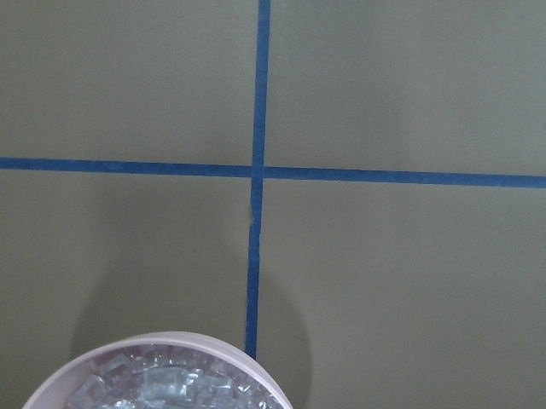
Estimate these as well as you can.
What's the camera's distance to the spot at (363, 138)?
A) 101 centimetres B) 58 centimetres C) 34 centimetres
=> C) 34 centimetres
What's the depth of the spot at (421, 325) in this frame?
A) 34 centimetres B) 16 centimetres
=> A) 34 centimetres
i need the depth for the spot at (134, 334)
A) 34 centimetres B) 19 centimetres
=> A) 34 centimetres
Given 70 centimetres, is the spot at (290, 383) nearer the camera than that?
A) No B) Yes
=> B) Yes
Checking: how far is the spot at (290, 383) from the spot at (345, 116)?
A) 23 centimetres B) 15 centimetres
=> A) 23 centimetres
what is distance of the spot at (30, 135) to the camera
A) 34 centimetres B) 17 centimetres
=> A) 34 centimetres
